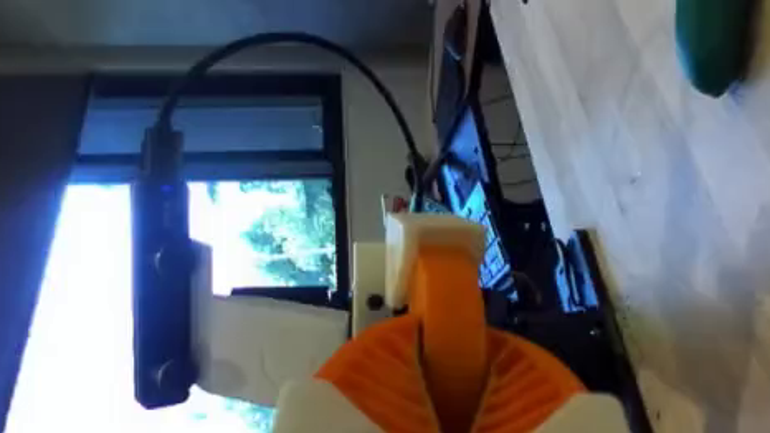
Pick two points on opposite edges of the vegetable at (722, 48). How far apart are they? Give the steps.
True size ≈ 3.3 cm
Endpoints: (679, 48), (752, 48)
Size in pixels = 752 - 679 = 73 px
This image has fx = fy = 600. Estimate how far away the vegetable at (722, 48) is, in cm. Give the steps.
Distance from the camera = focal length · true size / size in pixels = 600 · 3.3 / 73 = 27.1 cm
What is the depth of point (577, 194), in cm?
52.2
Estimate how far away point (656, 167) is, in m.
0.383
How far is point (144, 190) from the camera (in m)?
0.312
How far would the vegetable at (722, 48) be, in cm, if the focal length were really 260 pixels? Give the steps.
Distance from the camera = focal length · true size / size in pixels = 260 · 3.3 / 73 = 11.8 cm
